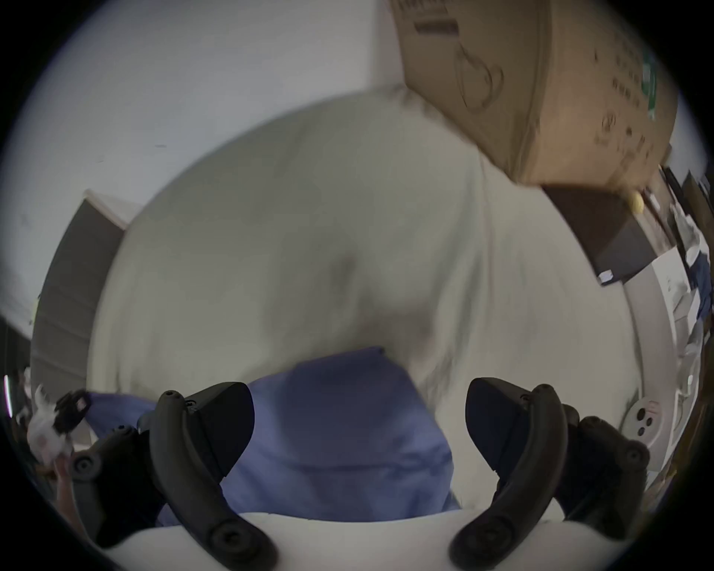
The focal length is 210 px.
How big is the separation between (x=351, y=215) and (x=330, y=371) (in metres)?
0.17

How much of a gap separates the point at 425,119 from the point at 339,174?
9.01 inches

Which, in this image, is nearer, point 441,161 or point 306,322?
point 306,322

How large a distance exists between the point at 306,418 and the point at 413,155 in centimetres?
34.1

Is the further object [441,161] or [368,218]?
[441,161]

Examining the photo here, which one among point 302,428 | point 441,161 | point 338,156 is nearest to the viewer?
point 302,428

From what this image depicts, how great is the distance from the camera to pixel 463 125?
28.3 cm

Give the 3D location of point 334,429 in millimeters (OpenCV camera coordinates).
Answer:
(-18, 114, 143)

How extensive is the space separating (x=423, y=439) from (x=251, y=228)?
0.31 meters

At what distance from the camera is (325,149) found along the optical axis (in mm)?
313

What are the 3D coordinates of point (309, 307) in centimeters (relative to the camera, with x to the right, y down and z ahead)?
(-4.4, 2.0, 19.4)

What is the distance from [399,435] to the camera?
0.13m

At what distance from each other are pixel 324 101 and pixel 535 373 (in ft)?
2.46

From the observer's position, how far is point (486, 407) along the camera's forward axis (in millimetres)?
68

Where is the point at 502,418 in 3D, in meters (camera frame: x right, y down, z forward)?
(0.054, 0.049, 0.056)

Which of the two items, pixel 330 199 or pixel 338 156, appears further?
pixel 338 156

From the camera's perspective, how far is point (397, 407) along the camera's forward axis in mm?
140

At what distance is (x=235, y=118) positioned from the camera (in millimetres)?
505

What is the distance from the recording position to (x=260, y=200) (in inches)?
11.33

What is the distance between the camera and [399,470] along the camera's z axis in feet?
0.38

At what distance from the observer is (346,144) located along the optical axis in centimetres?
30.8

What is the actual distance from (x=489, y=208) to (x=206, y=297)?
0.36 meters

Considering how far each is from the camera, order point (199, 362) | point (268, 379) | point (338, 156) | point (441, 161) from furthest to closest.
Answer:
point (338, 156), point (441, 161), point (199, 362), point (268, 379)
